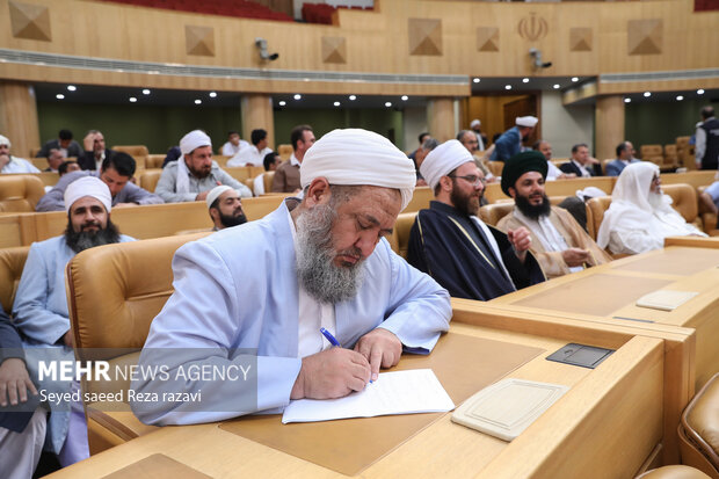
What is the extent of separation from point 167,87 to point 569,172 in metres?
8.36

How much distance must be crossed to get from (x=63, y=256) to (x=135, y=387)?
166cm

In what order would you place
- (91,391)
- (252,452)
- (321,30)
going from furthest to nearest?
(321,30), (91,391), (252,452)

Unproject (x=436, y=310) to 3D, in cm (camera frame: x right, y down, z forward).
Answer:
(22, 20, 150)

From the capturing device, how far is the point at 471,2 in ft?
44.0

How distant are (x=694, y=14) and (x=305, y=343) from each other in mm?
16326

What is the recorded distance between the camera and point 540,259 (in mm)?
2926

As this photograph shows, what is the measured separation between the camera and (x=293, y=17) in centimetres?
1500

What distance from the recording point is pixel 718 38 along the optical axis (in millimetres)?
13734

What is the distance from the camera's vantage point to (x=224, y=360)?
110 centimetres

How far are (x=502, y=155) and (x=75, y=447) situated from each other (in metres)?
6.47

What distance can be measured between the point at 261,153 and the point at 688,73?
1193 cm

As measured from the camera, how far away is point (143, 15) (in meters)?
10.7

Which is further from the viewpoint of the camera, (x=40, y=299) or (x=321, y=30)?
(x=321, y=30)

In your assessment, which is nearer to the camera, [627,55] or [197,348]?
[197,348]

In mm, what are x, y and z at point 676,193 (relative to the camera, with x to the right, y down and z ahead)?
(3088, -452, 5129)

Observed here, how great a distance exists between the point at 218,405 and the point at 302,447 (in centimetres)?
21

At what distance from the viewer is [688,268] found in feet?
7.89

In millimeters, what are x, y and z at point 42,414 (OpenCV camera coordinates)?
(-1147, 633, 1904)

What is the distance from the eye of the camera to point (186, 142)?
4.76 m

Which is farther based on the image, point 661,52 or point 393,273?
point 661,52

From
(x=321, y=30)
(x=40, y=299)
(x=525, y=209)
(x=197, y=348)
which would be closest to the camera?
(x=197, y=348)

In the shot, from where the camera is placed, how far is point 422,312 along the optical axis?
4.81 ft
